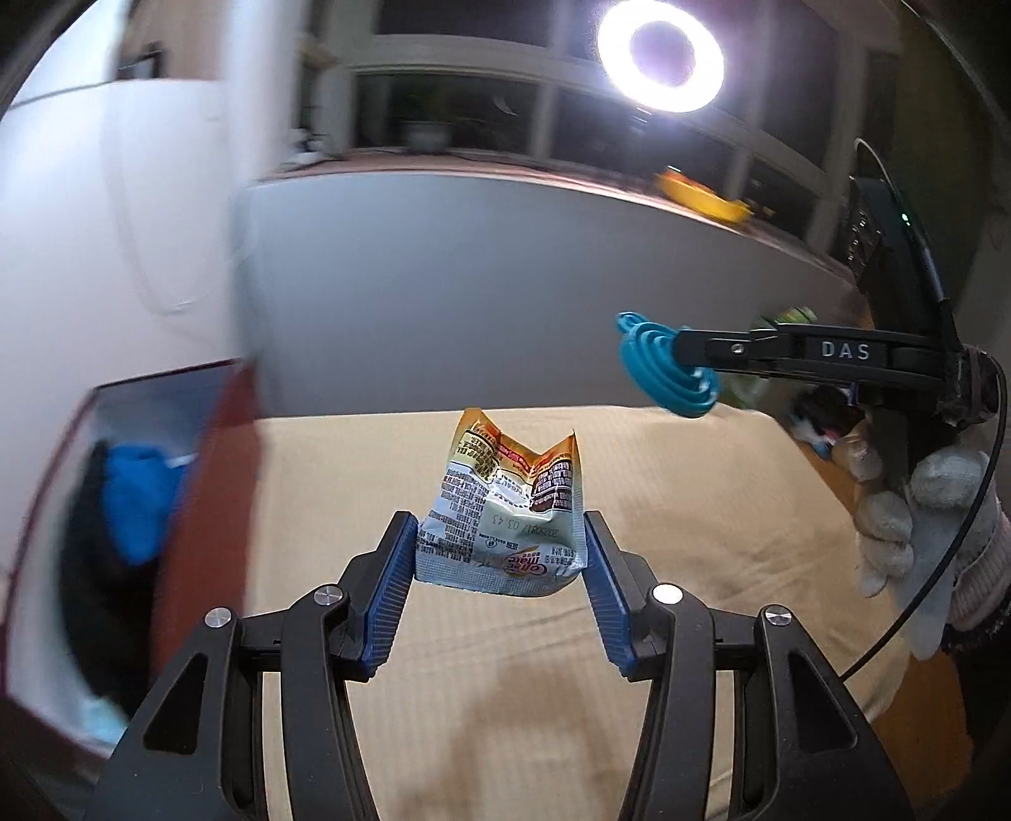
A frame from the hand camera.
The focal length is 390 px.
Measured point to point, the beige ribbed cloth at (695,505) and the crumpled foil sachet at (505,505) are 297 mm apart.
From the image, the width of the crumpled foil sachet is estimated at 46 mm.
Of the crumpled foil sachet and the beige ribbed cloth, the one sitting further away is the beige ribbed cloth.
